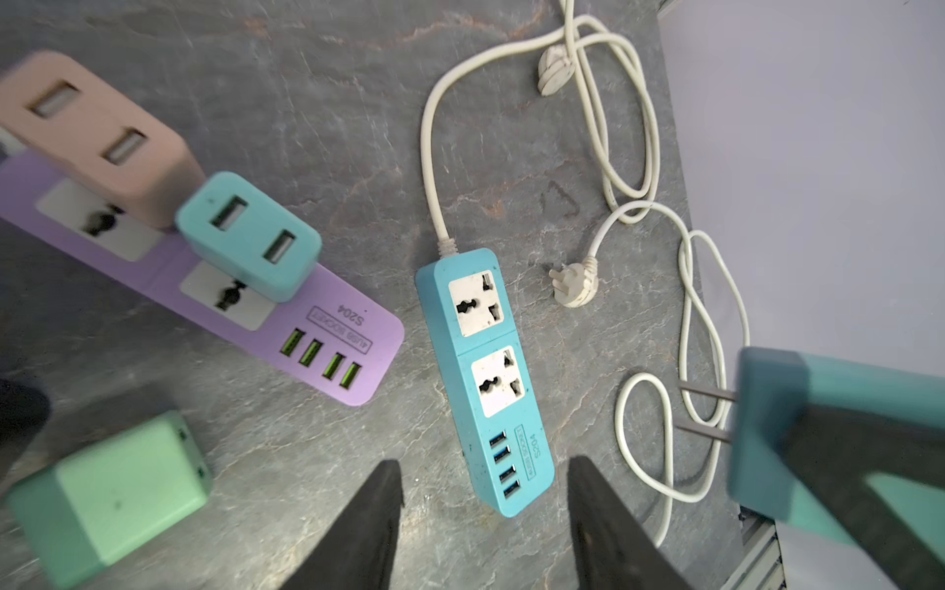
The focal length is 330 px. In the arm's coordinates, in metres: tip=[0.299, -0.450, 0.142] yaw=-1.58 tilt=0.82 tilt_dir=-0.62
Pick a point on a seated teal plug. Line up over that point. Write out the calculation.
Seated teal plug: pixel (240, 230)
Going straight down, the gripper lands at: (364, 414)
Offset right in the image ~ -0.065 m
Offset up in the image ~ 0.073 m
Image right, in the arm's axes = (cos(yaw), sin(yaw)) = (cos(-1.58), sin(-1.58)) = (-0.009, -1.000)
Image up, in the arm's axes = (-sin(yaw), cos(yaw)) = (1.000, -0.009)
Move = offset right * image right + offset up * image up = -0.065 * (-0.009, -1.000) + 0.073 * (1.000, -0.009) = (0.074, 0.064) m
Goal = tip + move = (0.299, -0.450) + (0.074, 0.064) = (0.373, -0.386) m
Distance to move = sqrt(0.074**2 + 0.064**2) = 0.098 m
Lined up before the move (within 0.02 m)? 0.098 >= 0.02, so no
